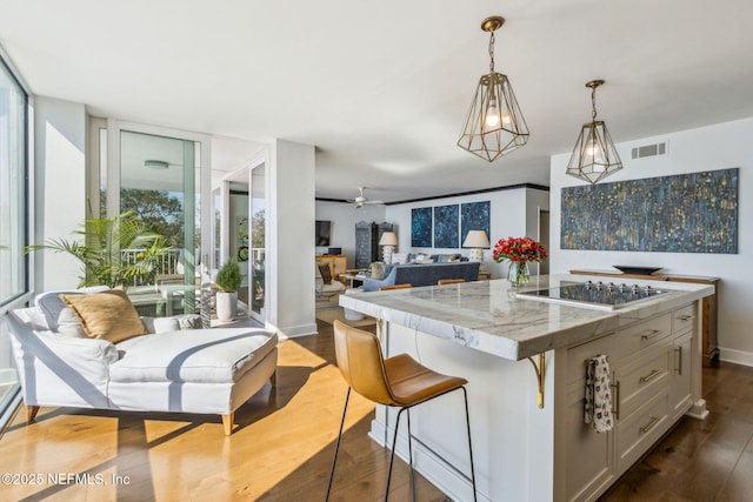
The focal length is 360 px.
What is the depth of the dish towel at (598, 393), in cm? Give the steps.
Opposite edges: (597, 355), (600, 432)
Actual size: about 32.0 cm
Size in pixels = sqrt((600 - 597)^2 + (432 - 355)^2) = 77 px
Depth = focal length * actual size / size in pixels = 360 * 32.0 / 77 = 149.6 cm
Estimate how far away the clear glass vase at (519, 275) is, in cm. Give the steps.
Opposite edges: (518, 261), (518, 286)
Actual size: about 17.7 cm
Size in pixels = 286 - 261 = 25 px
Depth = focal length * actual size / size in pixels = 360 * 17.7 / 25 = 254.9 cm
